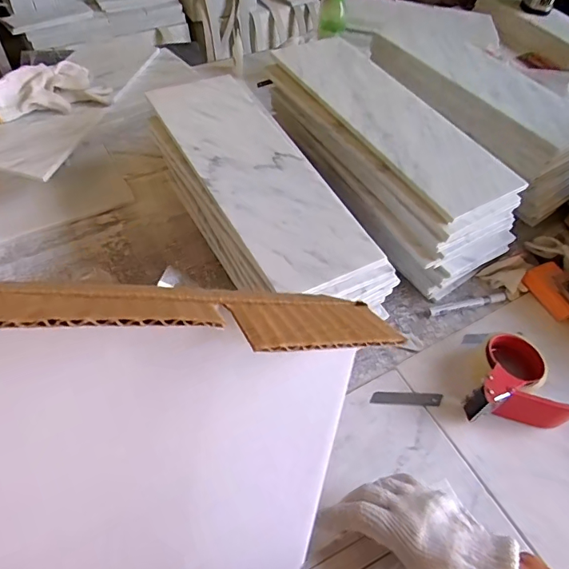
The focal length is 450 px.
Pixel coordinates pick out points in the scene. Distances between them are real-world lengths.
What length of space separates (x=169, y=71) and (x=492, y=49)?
0.848 m

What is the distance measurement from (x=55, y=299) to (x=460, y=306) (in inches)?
26.93

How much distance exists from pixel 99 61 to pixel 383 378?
2.814 feet

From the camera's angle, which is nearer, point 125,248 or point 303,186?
point 303,186

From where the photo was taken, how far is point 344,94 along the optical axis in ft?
2.423

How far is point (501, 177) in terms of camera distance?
631 millimetres

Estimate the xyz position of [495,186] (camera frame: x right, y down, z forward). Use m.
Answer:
(0.294, -0.136, 0.623)

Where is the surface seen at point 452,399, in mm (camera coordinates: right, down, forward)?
(237, 162, 629)

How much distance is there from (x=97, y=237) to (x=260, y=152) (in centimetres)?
32.9

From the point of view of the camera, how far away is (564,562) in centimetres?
53.5

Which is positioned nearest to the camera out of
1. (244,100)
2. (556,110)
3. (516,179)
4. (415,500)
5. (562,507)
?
(415,500)

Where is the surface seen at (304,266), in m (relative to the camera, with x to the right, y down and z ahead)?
(0.025, -0.022, 0.555)

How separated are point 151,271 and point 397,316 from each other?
0.410 m

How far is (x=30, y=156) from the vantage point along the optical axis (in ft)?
2.455

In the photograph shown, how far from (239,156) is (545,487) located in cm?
60.4

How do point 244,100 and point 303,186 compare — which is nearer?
point 303,186

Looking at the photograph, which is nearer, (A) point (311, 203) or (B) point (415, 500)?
(B) point (415, 500)

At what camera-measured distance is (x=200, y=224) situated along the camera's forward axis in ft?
2.367

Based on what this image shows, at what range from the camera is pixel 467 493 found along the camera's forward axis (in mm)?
564

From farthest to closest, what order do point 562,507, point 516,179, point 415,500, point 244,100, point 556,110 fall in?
point 556,110, point 244,100, point 516,179, point 562,507, point 415,500

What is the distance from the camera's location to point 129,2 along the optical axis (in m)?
1.880

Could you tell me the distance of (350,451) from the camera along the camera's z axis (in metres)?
0.582

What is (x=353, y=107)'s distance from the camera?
71.6cm
